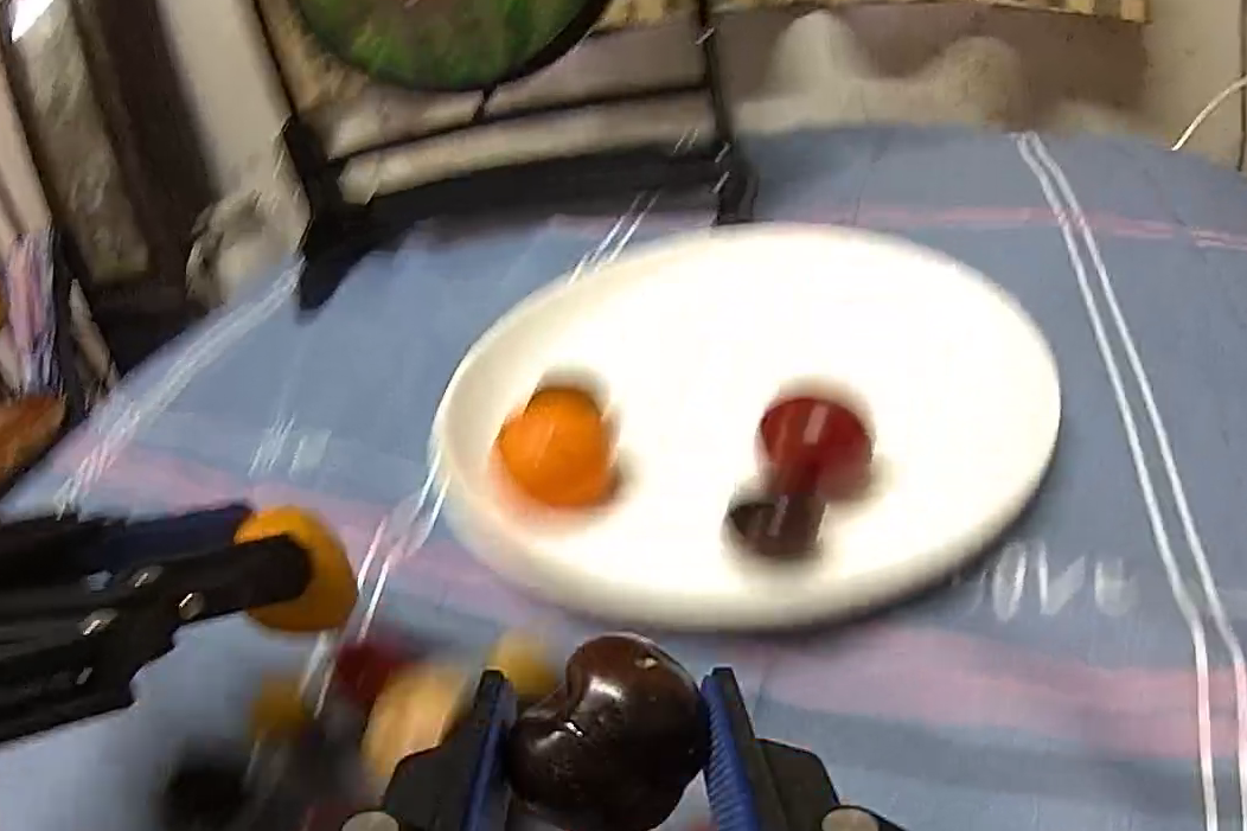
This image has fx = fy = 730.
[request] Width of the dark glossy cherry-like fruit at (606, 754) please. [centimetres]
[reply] 3 cm.
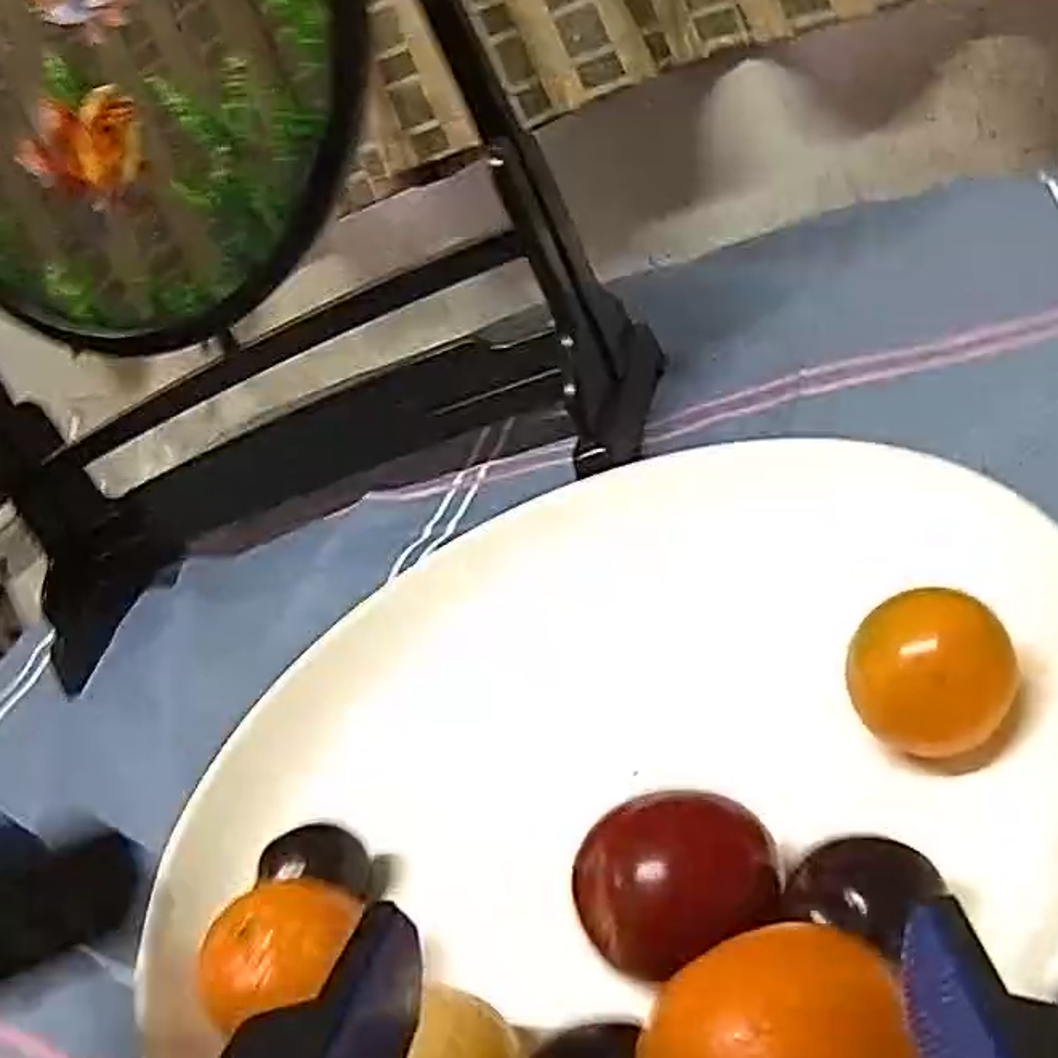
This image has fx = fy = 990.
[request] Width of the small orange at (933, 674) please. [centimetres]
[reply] 4 cm.
